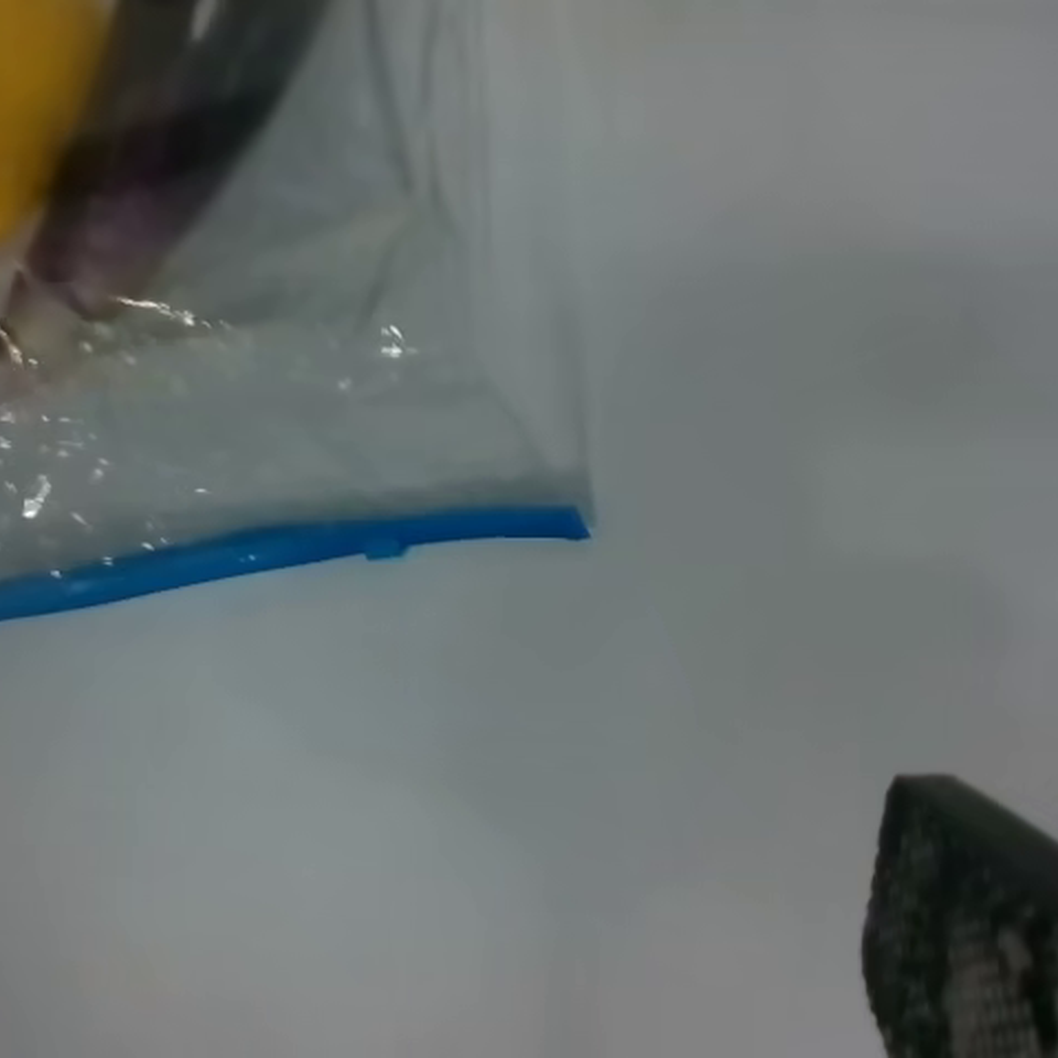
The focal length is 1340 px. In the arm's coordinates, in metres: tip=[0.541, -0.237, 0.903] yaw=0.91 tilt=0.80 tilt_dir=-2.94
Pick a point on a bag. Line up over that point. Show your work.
Bag: at (166, 417)
Going straight down, the gripper lands at: (883, 761)
Offset right in the picture ≈ -0.188 m
Offset up in the picture ≈ 0.083 m
Picture right, in the arm's axes = (cos(yaw), sin(yaw)) = (cos(0.91), sin(0.91)) = (0.614, 0.790)
Picture up, in the arm's axes = (-sin(yaw), cos(yaw)) = (-0.790, 0.614)
Move = offset right · picture right + offset up · picture up = -0.188 · (0.614, 0.790) + 0.083 · (-0.790, 0.614) = (-0.181, -0.098) m
Goal = tip + move = (0.541, -0.237) + (-0.181, -0.098) = (0.360, -0.335) m
Distance to move = √((-0.181)² + (-0.098)²) = 0.206 m
Lined up before moving (within 0.02 m)? 0.206 ≥ 0.02, so no
